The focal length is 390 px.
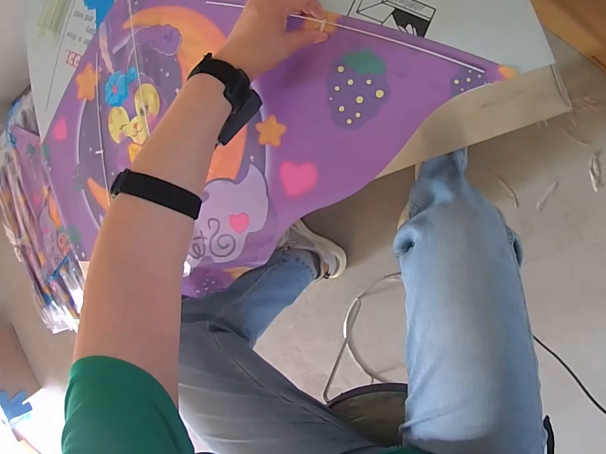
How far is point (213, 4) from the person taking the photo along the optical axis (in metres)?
0.44

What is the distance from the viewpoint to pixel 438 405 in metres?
0.39

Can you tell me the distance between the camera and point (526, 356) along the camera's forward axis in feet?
1.13

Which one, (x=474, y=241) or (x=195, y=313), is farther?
(x=195, y=313)

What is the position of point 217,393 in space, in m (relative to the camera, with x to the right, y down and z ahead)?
(-0.129, 0.236, 0.515)

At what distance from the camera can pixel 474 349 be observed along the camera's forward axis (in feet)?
1.14

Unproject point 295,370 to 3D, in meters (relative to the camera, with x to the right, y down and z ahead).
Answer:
(-0.032, 0.405, 1.058)

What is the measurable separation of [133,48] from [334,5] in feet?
0.98

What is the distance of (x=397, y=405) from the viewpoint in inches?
20.69

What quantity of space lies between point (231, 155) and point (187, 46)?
16.3 centimetres

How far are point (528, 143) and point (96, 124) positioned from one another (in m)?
0.85

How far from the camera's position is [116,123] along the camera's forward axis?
524mm

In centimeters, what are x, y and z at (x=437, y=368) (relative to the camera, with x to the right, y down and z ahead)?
(13.8, 15.3, 37.8)

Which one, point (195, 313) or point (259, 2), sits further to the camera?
point (195, 313)

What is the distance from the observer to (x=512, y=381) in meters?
0.34

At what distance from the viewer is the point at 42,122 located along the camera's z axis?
0.58 m

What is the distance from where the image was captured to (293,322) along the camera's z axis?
3.303 ft

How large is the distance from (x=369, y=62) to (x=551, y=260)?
0.69 m

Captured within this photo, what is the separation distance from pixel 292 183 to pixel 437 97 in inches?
7.60

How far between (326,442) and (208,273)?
0.29 meters
